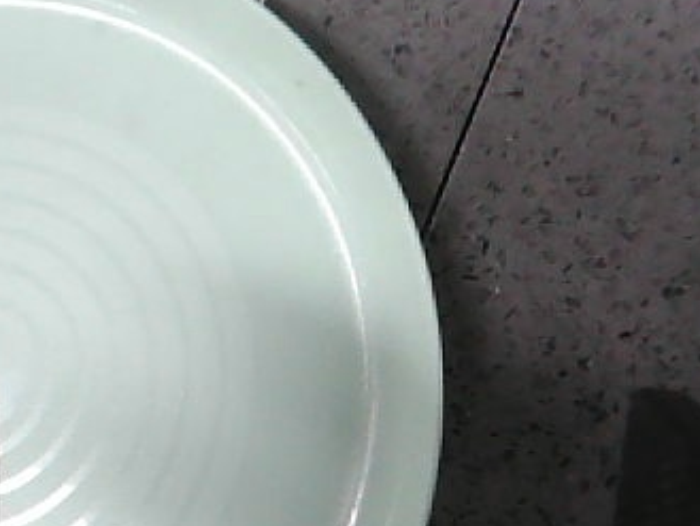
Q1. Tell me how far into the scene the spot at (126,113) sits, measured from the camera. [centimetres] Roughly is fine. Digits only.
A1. 22

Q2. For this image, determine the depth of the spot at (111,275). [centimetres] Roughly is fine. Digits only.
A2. 22

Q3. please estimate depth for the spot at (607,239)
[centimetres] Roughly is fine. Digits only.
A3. 22

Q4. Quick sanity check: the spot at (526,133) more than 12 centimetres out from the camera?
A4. Yes

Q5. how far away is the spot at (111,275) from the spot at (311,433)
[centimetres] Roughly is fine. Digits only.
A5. 5

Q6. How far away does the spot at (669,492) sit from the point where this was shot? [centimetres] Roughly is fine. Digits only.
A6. 10

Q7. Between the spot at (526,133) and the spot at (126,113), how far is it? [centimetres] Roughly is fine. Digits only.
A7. 9

